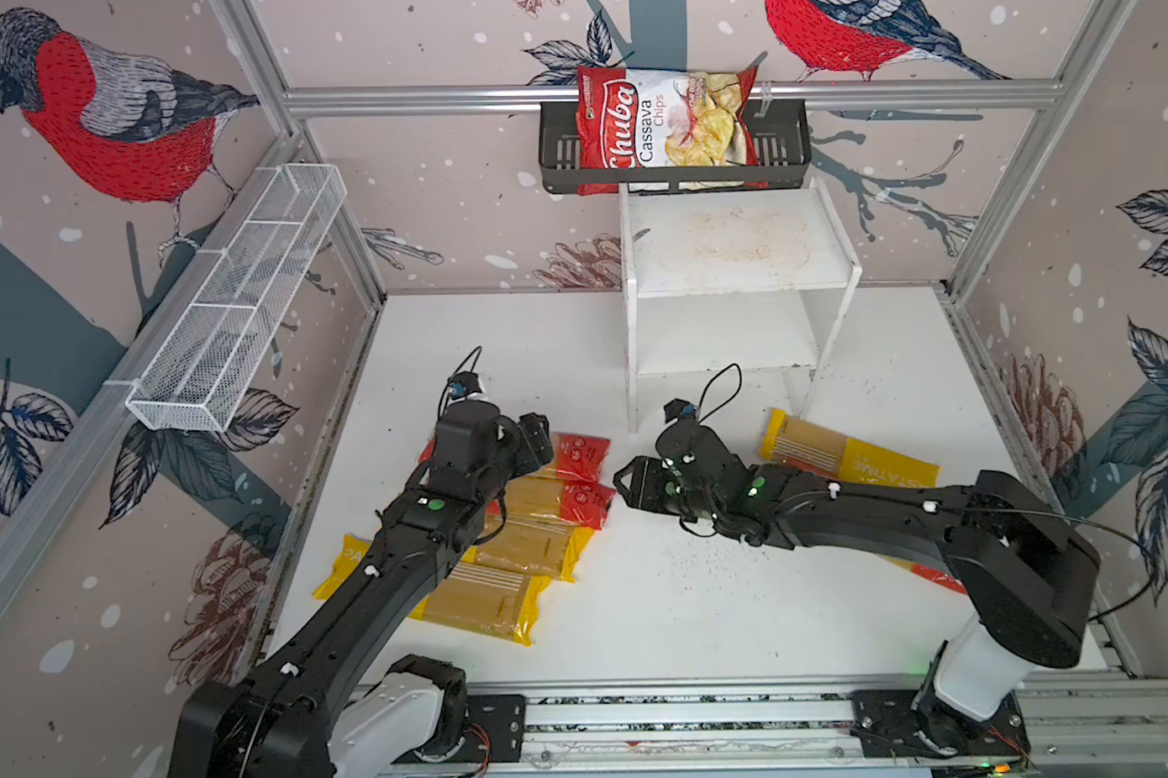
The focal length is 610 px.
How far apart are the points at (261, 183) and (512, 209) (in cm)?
40.0
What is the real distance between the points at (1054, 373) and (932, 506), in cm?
65.6
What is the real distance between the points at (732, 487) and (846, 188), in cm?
68.7
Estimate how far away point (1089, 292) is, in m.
0.905
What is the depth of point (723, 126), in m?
0.873
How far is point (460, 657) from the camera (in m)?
0.811
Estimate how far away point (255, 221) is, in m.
0.852
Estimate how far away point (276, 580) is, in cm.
91.8
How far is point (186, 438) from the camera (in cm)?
77.2
